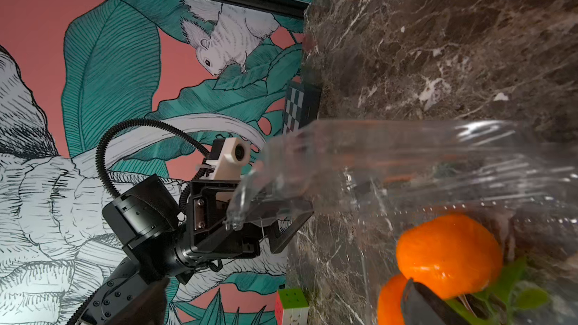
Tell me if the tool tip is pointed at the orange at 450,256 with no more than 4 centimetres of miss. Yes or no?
No.
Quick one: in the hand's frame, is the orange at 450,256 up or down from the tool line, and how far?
Down: 3.0 centimetres.
